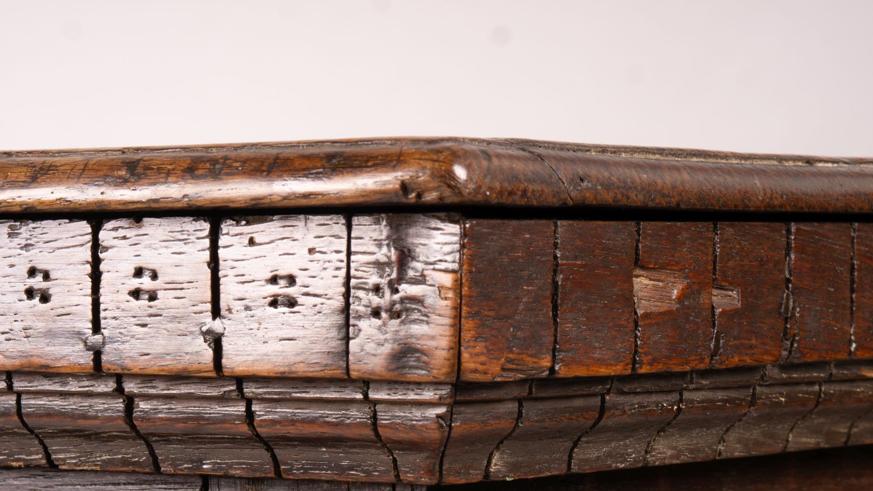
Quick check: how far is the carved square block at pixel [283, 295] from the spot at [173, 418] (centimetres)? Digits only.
5.6

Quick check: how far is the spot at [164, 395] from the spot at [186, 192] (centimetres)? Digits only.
6.0

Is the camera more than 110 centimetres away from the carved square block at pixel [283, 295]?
no

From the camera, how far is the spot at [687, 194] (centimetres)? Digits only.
60.2

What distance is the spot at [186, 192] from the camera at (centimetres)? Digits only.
56.6

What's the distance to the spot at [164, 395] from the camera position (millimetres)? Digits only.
590

